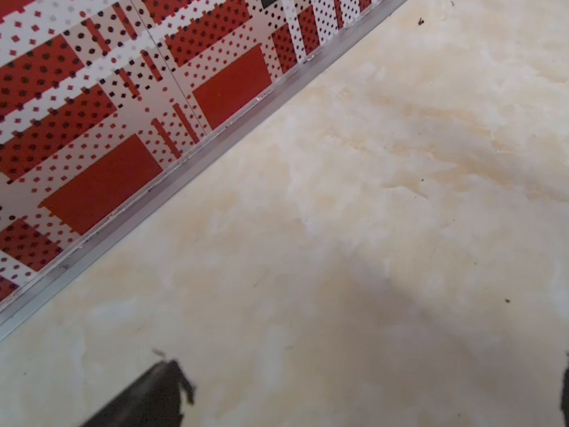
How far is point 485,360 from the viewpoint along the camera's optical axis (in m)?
0.17

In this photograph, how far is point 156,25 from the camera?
0.896 feet

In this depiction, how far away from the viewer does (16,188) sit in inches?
11.03

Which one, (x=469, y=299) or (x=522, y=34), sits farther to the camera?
(x=522, y=34)

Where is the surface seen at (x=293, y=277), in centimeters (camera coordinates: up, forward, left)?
(-3.0, 21.7, -0.7)

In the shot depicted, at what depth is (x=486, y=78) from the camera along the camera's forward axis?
9.81 inches

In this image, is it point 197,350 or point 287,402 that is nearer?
point 287,402

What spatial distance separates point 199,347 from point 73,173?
0.15 m

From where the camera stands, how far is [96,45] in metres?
0.26

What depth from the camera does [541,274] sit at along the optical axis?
0.18 m

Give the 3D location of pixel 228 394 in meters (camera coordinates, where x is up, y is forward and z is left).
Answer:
(-0.073, 0.198, 0.022)

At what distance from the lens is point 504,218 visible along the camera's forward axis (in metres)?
0.20

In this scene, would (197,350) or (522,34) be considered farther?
(522,34)

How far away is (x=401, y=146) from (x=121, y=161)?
0.20 meters

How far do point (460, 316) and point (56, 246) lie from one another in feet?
0.89

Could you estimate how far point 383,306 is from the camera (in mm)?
196

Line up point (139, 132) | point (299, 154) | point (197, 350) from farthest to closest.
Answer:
point (139, 132), point (299, 154), point (197, 350)

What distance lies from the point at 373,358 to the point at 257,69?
0.807 ft

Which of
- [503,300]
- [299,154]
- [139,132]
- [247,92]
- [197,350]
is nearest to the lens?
[503,300]

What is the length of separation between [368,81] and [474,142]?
3.48 inches

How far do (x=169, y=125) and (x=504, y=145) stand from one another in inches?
9.50

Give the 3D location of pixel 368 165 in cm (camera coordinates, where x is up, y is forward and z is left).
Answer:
(2.8, 23.8, -5.2)

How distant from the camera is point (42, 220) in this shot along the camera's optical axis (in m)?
0.30
